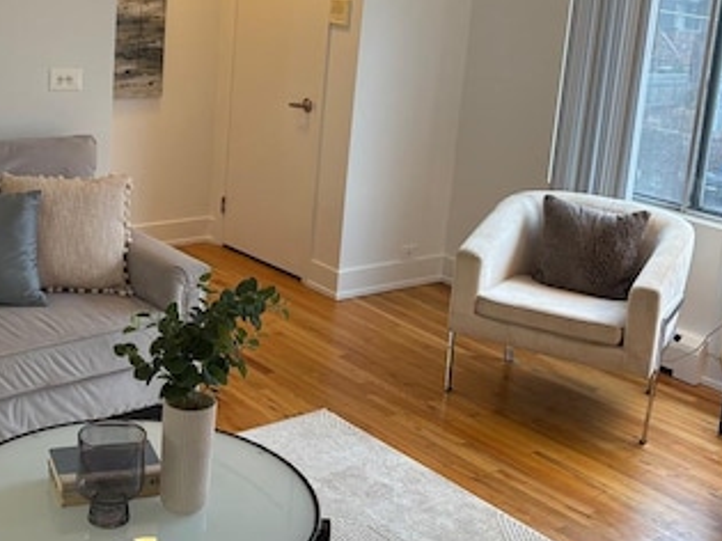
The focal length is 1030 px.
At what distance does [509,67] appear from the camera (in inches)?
204

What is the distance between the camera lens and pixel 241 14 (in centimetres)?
551

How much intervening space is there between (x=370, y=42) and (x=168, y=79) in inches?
49.2

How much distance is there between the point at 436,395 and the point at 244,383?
769 millimetres

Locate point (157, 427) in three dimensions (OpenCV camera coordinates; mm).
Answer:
(-519, 396, 2623)

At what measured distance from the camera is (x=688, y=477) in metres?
3.80

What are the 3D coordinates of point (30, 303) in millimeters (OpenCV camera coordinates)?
(-1085, 111, 3327)

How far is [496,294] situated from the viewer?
161 inches

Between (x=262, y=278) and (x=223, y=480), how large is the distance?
304cm

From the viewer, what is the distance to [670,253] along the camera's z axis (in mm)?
4057

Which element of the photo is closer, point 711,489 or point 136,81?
point 711,489

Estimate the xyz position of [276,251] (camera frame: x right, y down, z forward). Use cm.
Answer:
(-46, -11, 559)

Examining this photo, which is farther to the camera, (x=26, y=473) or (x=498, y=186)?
(x=498, y=186)

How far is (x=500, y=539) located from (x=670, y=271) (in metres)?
1.30

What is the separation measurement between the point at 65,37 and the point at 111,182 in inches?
30.1

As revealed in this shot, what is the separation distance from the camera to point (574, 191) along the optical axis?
4.93 m

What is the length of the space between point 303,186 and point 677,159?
1.81 meters

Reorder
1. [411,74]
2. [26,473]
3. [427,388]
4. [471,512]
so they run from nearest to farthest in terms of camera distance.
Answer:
1. [26,473]
2. [471,512]
3. [427,388]
4. [411,74]

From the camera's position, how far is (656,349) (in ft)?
12.6

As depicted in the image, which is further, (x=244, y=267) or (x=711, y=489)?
(x=244, y=267)

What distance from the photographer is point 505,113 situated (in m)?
5.23

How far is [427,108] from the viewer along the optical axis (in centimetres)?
531

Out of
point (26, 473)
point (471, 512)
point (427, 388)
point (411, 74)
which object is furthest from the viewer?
point (411, 74)
